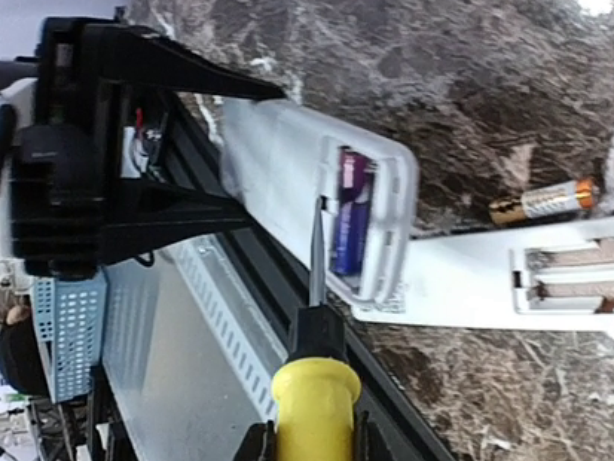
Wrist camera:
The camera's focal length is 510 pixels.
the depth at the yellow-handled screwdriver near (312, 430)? ~89 millimetres
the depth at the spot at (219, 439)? ~413 millimetres
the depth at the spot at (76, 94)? ~177 millimetres
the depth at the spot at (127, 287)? ~607 millimetres
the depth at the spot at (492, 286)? ~173 millimetres
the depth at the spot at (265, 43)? ~323 millimetres
